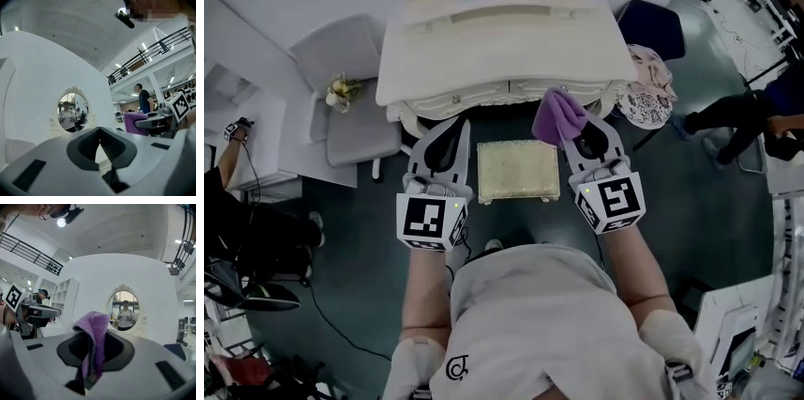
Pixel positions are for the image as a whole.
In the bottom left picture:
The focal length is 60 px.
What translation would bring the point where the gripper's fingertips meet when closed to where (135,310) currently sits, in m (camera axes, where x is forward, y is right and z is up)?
(0.564, 0.493, -0.063)

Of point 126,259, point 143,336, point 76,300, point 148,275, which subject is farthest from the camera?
point 76,300

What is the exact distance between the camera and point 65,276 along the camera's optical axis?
6.815 feet

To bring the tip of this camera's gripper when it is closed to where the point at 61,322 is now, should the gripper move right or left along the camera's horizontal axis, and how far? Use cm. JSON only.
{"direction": "left", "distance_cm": 73.9}

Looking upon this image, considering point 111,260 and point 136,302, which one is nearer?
point 136,302

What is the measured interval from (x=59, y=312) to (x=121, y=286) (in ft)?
2.646

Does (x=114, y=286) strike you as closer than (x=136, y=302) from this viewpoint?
No

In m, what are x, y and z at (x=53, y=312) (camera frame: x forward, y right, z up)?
(0.147, -0.135, -0.031)

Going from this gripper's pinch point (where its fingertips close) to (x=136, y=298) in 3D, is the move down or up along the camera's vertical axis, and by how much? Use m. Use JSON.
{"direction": "up", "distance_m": 0.097}

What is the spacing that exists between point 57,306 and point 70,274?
1213 millimetres

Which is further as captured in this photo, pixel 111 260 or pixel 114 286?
pixel 111 260

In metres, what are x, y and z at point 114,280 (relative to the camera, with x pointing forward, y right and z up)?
(0.885, 0.271, 0.345)

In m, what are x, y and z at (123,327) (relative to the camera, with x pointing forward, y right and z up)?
(0.700, 0.338, -0.335)

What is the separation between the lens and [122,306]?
0.774 m

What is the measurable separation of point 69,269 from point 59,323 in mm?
2086

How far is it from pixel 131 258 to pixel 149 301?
833mm

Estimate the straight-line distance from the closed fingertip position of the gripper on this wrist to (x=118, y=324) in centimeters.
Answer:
74.2

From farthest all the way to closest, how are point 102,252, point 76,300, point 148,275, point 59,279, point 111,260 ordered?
point 102,252, point 59,279, point 76,300, point 111,260, point 148,275

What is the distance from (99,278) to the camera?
1070 millimetres

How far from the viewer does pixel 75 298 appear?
4.374 ft

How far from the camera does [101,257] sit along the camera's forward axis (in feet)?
4.005

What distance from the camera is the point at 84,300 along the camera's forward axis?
1.166 metres

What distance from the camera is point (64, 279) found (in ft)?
6.785

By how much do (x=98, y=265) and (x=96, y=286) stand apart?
57.0 cm

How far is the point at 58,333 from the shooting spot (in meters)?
0.947

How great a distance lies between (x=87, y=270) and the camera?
1353 mm

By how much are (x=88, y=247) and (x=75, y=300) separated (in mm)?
4705
